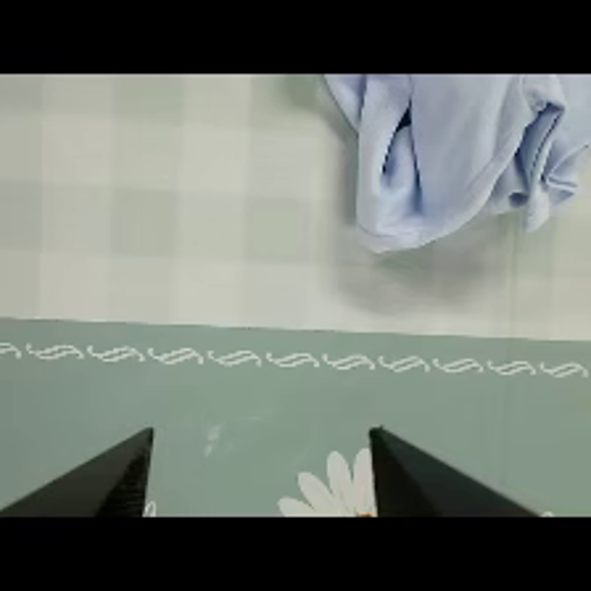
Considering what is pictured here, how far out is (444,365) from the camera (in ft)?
1.276

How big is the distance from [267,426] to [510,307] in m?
0.175

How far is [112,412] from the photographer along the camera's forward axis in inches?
14.37

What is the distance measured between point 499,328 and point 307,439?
5.68 inches

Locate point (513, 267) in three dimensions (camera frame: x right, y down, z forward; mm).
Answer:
(166, -39, 392)

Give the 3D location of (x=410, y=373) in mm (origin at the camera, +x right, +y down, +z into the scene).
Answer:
(98, 29, 386)

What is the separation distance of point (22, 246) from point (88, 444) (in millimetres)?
124

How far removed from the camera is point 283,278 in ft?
1.230

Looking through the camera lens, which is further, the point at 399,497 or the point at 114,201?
the point at 114,201

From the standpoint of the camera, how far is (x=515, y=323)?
0.393 m

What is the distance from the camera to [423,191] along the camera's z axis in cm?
35.1

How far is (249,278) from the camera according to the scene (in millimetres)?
372

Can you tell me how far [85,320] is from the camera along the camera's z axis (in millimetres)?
362

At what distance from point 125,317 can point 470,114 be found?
0.740ft

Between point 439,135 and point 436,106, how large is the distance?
16 mm

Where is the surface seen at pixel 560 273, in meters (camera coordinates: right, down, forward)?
(0.198, -0.036, 0.395)

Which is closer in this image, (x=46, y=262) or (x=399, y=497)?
(x=399, y=497)

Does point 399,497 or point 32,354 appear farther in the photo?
point 32,354

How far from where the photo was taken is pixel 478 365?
1.284 ft

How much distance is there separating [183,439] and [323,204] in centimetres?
16.9

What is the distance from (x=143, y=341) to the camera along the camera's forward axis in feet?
1.201
